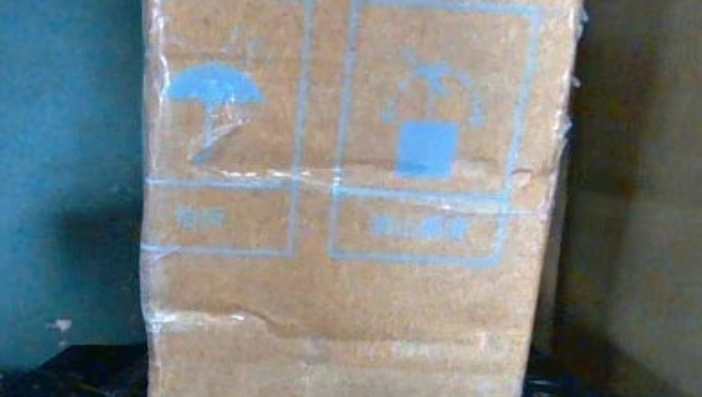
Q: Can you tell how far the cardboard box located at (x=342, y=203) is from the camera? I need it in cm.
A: 9.8 centimeters
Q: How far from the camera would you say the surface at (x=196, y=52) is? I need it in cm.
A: 9.2 centimeters
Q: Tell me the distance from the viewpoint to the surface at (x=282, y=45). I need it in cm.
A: 9.3 centimeters
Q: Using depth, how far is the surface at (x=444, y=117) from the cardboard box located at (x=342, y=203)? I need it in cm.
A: 1.6 centimeters
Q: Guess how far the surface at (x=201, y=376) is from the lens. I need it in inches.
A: 3.9 inches
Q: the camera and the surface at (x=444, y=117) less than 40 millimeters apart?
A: No
